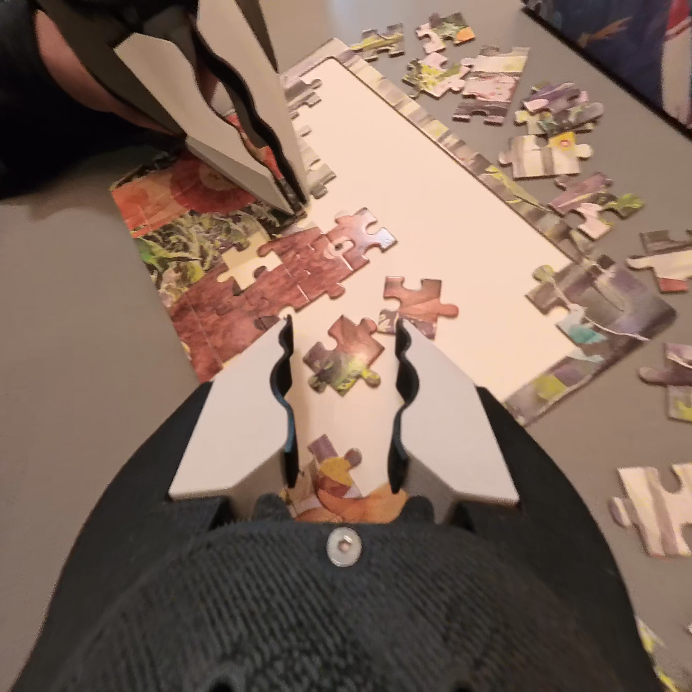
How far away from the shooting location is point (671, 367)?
0.426 ft

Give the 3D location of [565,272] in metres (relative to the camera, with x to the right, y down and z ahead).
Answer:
(0.114, -0.038, 0.150)

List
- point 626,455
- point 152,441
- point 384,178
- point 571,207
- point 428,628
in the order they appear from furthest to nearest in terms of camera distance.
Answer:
point 384,178 > point 571,207 > point 626,455 > point 152,441 > point 428,628

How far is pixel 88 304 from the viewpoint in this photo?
0.657ft

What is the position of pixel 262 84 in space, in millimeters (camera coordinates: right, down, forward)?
(-45, -142, 157)

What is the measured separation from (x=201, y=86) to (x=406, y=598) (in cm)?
27.0

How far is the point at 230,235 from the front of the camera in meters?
0.196

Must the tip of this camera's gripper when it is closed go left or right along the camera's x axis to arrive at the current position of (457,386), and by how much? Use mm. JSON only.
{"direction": "right", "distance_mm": 35}

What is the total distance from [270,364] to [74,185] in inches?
11.03

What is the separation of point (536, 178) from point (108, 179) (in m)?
0.311

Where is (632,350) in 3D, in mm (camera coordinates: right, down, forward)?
(133, 2, 134)

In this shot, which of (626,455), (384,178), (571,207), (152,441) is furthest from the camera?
(384,178)

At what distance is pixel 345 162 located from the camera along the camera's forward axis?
19.7 centimetres

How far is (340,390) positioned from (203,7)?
0.654 feet

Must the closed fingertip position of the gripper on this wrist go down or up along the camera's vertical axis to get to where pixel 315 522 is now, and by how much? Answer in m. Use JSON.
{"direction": "down", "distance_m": 0.047}

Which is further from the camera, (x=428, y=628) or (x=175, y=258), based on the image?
(x=175, y=258)

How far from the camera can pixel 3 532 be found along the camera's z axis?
0.534 feet

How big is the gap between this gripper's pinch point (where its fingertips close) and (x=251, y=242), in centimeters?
9.1

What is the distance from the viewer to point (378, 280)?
6.62 inches

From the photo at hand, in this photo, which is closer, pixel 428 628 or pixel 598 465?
pixel 428 628

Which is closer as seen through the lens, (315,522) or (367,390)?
(315,522)

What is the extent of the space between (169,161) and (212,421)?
245mm

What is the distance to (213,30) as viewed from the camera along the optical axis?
0.473 ft

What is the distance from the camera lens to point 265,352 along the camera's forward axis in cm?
10.5

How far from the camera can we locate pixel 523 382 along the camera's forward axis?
13.9cm

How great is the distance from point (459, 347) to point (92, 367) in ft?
0.730

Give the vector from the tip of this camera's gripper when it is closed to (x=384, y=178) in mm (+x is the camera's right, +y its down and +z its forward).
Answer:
(25, -94, 35)
